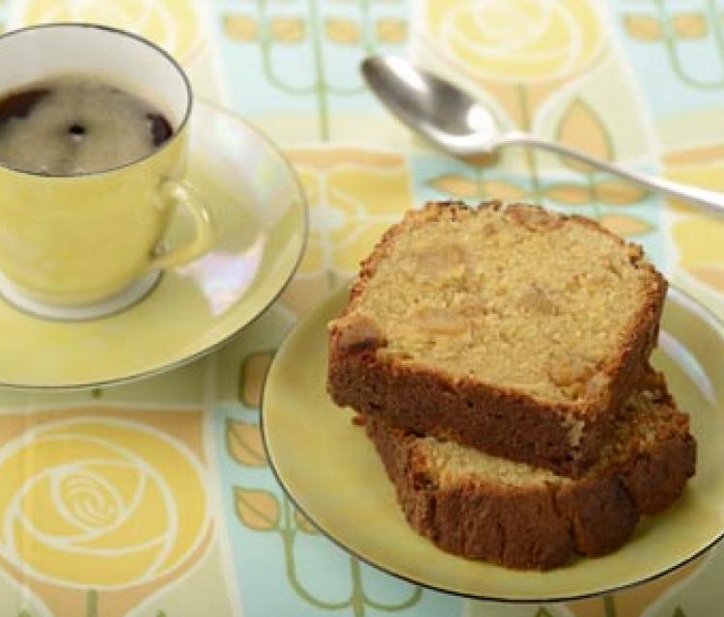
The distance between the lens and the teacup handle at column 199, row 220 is 78.9 cm.
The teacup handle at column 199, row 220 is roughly 2.0 cm across.
